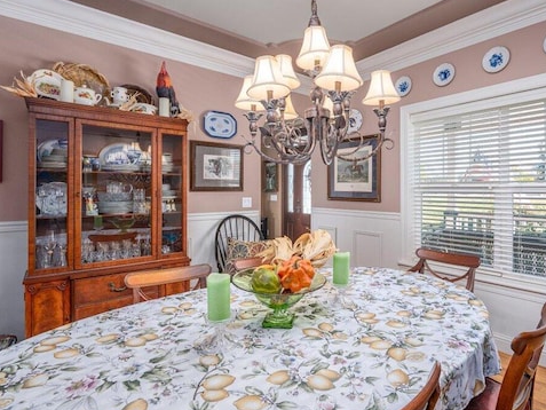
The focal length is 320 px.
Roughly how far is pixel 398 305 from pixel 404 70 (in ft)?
7.77

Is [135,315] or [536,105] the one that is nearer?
[135,315]

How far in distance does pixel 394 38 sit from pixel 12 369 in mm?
3130

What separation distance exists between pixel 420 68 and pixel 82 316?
3.33m

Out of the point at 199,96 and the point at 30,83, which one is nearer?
the point at 30,83

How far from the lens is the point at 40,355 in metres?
1.06

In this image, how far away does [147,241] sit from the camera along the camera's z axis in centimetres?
266

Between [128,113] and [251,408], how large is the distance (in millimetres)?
2293

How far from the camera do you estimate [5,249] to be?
246 cm

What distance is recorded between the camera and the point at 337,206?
357cm

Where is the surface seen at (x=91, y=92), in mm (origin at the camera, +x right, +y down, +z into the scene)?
(-1263, -802, 2367)

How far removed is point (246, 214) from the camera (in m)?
3.49

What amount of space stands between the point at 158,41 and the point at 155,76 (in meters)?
0.29

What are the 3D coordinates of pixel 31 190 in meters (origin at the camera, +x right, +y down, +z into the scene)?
(-1.52, -0.10, 2.22)

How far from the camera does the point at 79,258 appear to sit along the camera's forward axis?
237cm

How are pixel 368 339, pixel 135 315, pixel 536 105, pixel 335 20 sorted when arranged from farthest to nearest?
pixel 335 20 → pixel 536 105 → pixel 135 315 → pixel 368 339

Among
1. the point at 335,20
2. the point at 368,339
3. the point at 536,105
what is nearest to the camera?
the point at 368,339

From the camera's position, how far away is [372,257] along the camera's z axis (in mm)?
3198

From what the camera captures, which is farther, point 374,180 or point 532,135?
point 374,180

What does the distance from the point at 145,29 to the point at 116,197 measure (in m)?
1.44

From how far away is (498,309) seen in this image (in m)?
2.28

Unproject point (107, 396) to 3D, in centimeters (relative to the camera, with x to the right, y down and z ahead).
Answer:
(-39, 46, 84)

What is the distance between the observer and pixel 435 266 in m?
2.73
